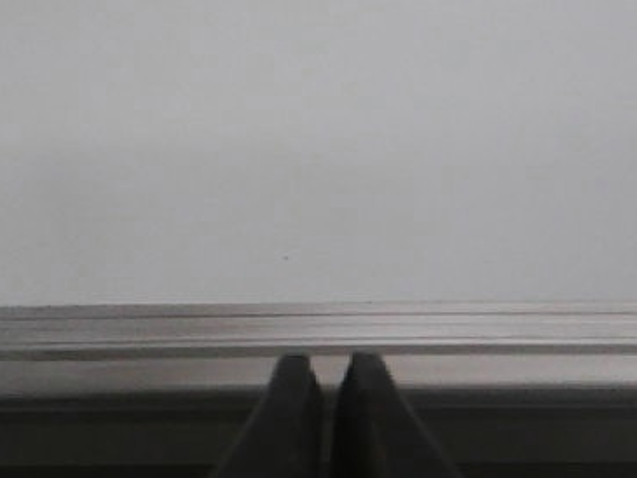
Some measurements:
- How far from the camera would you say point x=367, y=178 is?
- roughly 7.7 inches
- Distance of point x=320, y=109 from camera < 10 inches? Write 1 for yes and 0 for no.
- 1
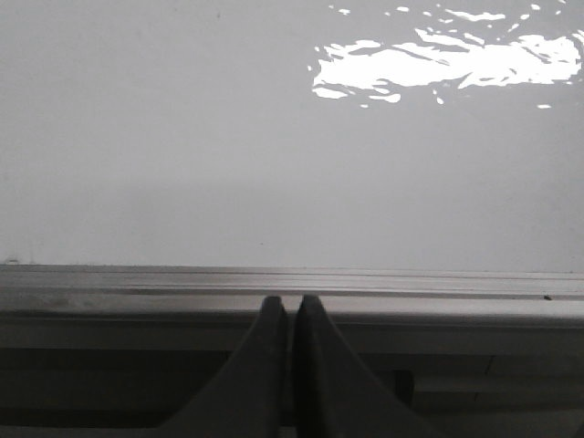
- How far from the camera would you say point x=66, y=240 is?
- roughly 7.7 inches
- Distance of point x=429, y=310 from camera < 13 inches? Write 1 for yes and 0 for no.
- 1
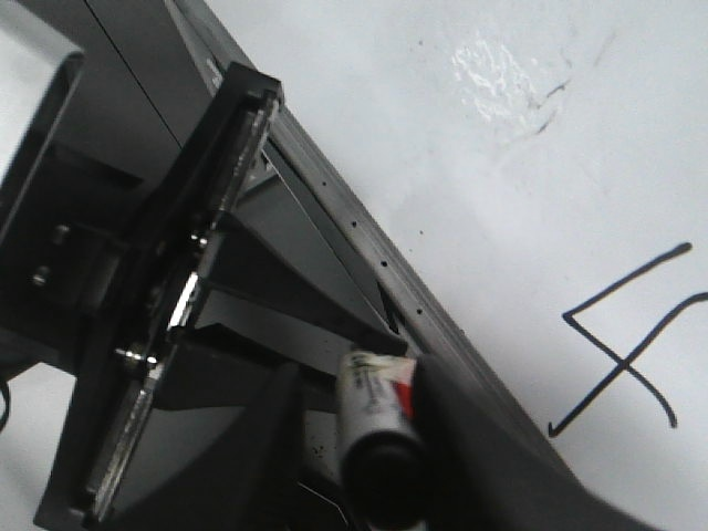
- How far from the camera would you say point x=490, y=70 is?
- roughly 9.6 inches
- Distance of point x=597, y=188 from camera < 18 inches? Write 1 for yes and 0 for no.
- 1
